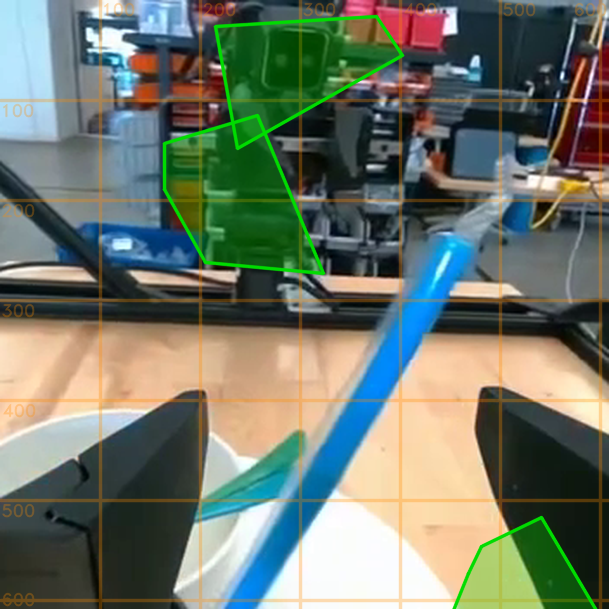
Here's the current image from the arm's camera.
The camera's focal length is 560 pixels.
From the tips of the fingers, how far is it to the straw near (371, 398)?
1.2 cm
